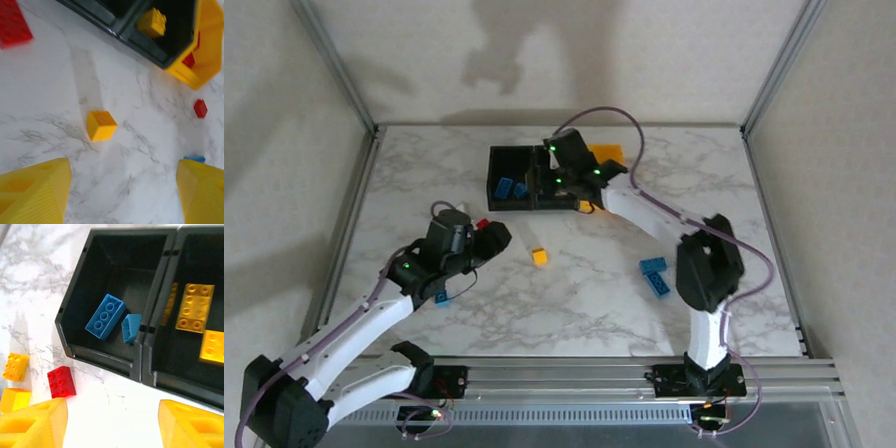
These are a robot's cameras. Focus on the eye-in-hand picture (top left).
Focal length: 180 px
Query: Please report the distance between the lens and the yellow lego cube at (100, 125). Answer in a sentence.
Result: As far as I can tell, the yellow lego cube at (100, 125) is 240 millimetres from the camera.
Query: how far the yellow lego cube at (100, 125) from pixel (178, 67)
Answer in a sentence.
Result: The direct distance between the yellow lego cube at (100, 125) and pixel (178, 67) works out to 196 millimetres.
Query: Give the 3D distance separating the long red brick at (5, 21) and pixel (162, 140). Answer in a sentence.
Result: From the long red brick at (5, 21) to pixel (162, 140) it is 312 millimetres.
Query: I need to know which is nearer the camera, pixel (56, 108) or the long red brick at (5, 21). Answer in a sentence.
Result: For pixel (56, 108) versus the long red brick at (5, 21), closer to the camera is the long red brick at (5, 21).
Query: Quick one: pixel (162, 67) nearer the lens than pixel (130, 27)?
Result: no
Query: In terms of distance from the camera, does pixel (2, 15) exceed pixel (162, 140)?
Result: no
